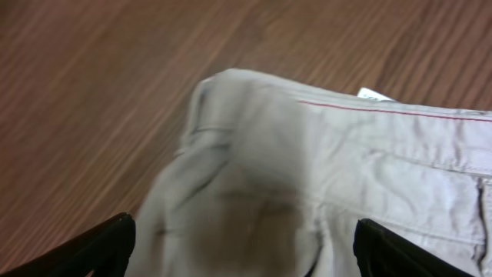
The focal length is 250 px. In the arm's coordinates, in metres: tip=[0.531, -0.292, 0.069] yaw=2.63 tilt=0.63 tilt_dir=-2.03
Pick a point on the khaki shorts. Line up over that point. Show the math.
Khaki shorts: at (236, 188)
Spot straight below the gripper: (248, 212)
Error right in the picture: about -0.007 m
Error up in the picture: about 0.013 m
Picture right, in the arm's axes = (cos(yaw), sin(yaw)) = (cos(2.63), sin(2.63)) = (-0.872, 0.490)
Picture up, in the arm's axes = (-sin(yaw), cos(yaw)) = (-0.490, -0.872)
Move = error right * picture right + error up * picture up = -0.007 * (-0.872, 0.490) + 0.013 * (-0.490, -0.872) = (0.000, -0.015) m
Target = tip + move = (0.531, -0.292) + (0.000, -0.015) = (0.531, -0.307) m
Distance to move = sqrt(0.000^2 + (-0.015)^2) = 0.015 m
Lined up before the move (within 0.02 m)? 0.015 < 0.02, so yes
